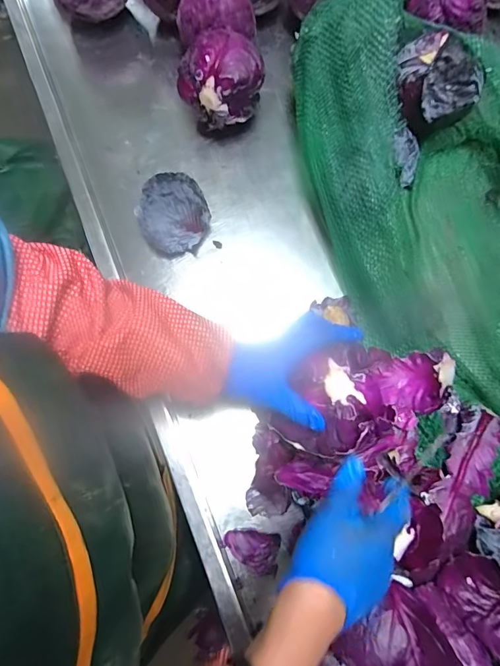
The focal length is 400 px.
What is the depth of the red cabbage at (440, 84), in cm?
55.1
